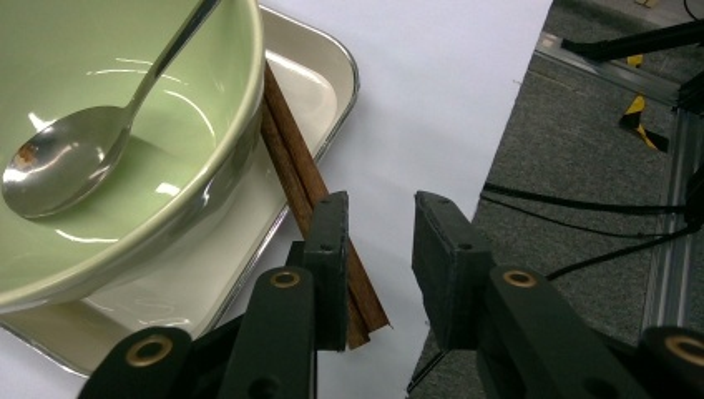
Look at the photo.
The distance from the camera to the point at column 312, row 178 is 5 in.
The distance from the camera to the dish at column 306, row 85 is 6 in.
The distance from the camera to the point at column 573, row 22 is 41 in.
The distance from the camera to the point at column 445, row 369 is 28 in.
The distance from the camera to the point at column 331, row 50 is 6 in.
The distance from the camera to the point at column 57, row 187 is 5 in.
